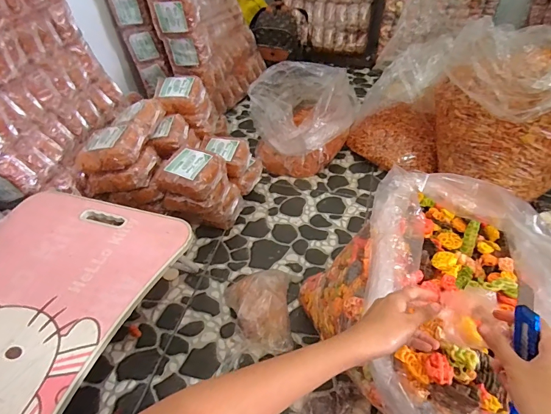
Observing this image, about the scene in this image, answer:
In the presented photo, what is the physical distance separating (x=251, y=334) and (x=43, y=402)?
353mm

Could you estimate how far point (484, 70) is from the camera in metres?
0.794

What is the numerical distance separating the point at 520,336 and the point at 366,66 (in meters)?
1.543

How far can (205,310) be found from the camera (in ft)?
2.761

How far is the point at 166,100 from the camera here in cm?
102.3

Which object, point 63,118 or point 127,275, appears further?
point 63,118

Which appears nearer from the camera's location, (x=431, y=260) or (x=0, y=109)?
(x=431, y=260)

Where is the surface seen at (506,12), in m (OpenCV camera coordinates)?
(1.032, -0.865, 1.527)

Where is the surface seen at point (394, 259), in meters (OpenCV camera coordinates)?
(0.167, 0.073, 0.487)

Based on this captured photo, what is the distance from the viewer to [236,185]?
3.278ft

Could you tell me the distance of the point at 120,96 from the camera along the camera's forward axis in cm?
106.4

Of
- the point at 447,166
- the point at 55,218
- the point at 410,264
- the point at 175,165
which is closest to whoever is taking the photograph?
the point at 410,264

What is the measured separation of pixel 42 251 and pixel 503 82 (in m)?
1.001

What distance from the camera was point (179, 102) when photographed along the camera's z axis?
3.378 feet

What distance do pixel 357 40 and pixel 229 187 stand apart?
108.5 cm

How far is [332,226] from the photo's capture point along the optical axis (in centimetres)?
101.5

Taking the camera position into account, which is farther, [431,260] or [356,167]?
[356,167]

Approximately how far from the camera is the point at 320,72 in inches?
46.08

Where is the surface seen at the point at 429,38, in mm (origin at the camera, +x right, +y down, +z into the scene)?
(632, -690, 1416)

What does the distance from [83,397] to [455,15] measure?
1.693m

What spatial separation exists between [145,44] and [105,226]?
0.796 meters

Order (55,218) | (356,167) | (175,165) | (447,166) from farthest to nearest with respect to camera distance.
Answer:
1. (356,167)
2. (447,166)
3. (175,165)
4. (55,218)

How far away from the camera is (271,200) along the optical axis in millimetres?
1100
